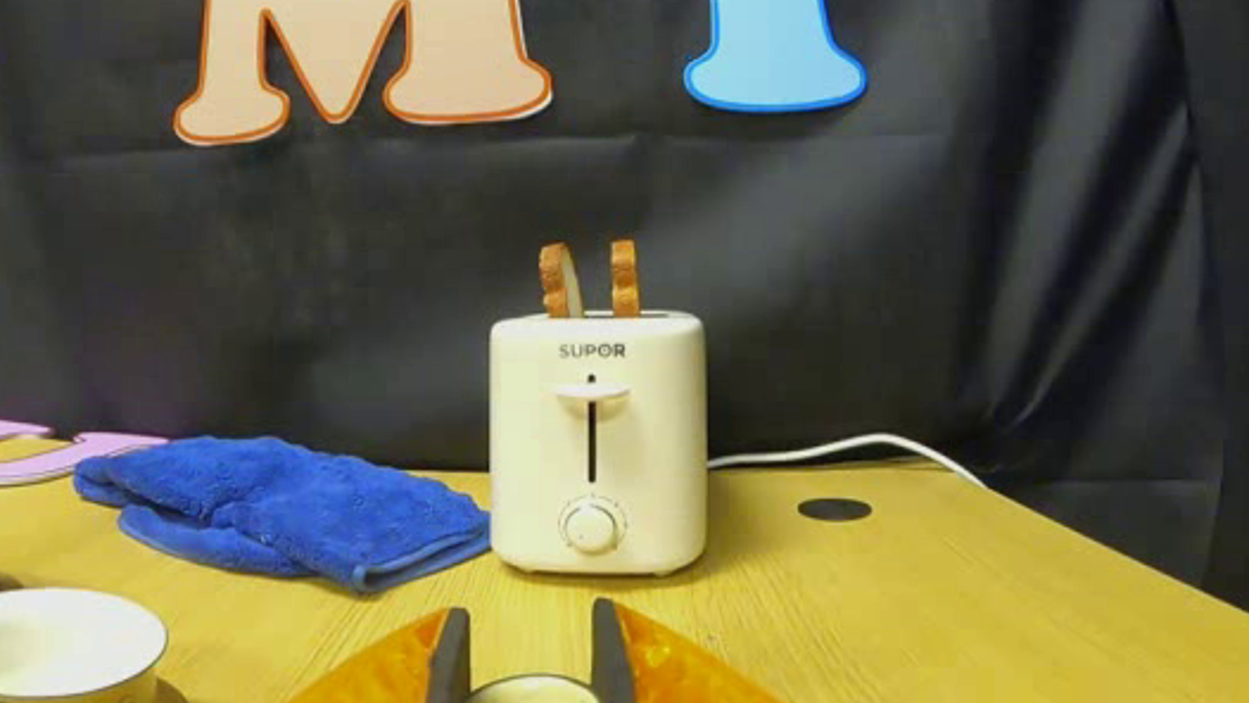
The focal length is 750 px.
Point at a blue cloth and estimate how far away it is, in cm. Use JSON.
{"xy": [269, 509], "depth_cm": 47.2}
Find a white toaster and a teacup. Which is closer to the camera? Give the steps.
White toaster: at (597, 378), depth ≈ 43.1 cm
Teacup: at (48, 651), depth ≈ 20.8 cm
Comparison: 20.8 < 43.1
Closer: teacup
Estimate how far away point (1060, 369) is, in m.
0.610
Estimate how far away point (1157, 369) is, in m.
0.567
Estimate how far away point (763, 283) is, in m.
0.682
